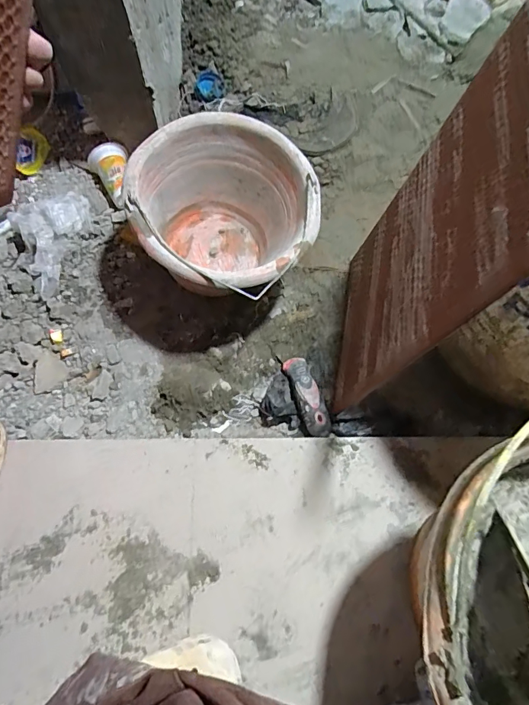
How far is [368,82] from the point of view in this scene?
0.868 metres

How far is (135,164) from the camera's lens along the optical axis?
52.6 centimetres

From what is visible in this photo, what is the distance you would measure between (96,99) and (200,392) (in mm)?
492

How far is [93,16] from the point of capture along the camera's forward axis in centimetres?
50.3

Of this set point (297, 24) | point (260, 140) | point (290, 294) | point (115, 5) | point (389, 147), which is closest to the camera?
point (115, 5)

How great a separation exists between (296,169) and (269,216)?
8.4 centimetres

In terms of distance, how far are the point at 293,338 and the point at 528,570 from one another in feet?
1.207

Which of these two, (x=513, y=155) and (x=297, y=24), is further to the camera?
(x=297, y=24)

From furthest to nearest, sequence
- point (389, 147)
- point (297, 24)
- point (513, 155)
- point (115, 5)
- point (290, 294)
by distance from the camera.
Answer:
point (297, 24), point (389, 147), point (290, 294), point (115, 5), point (513, 155)

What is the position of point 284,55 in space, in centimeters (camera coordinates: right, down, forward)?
(4.3, -63.8, 89.8)

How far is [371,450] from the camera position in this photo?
0.559 m

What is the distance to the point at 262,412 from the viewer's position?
61.4 cm

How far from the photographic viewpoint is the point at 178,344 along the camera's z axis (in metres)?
0.658

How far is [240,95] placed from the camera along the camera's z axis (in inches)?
33.57

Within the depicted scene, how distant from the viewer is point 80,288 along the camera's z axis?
0.648 metres

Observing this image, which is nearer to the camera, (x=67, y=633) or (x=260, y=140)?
(x=67, y=633)

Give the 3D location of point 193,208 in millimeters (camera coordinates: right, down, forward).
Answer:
(-116, -235, 690)

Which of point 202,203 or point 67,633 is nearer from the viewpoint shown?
point 67,633

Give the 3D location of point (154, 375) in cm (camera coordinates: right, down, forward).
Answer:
(-15.7, 3.1, 62.2)

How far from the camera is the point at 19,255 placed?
665 mm

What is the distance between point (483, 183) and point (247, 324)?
392mm

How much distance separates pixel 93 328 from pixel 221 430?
23.6cm

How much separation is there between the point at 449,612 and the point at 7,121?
1.541 ft
